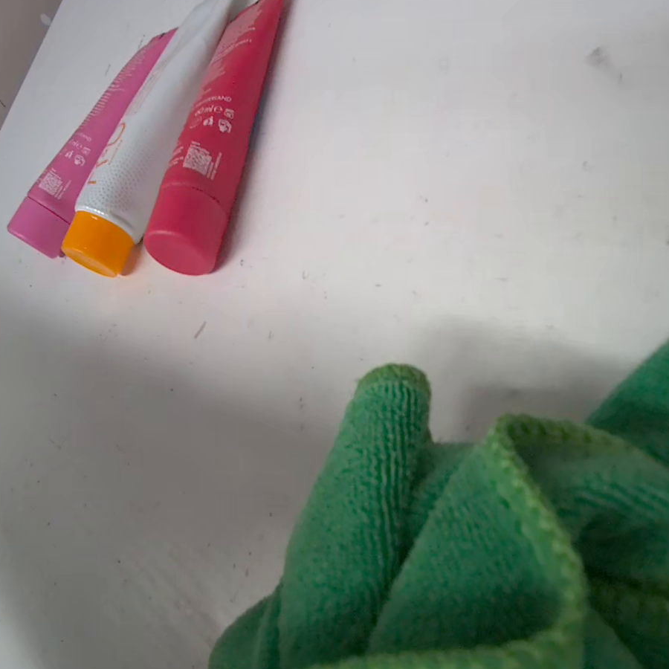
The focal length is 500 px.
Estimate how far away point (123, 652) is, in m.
0.165
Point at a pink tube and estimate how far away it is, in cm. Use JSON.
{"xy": [186, 224], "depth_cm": 16.7}
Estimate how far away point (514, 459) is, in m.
0.063
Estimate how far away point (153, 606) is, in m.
0.161
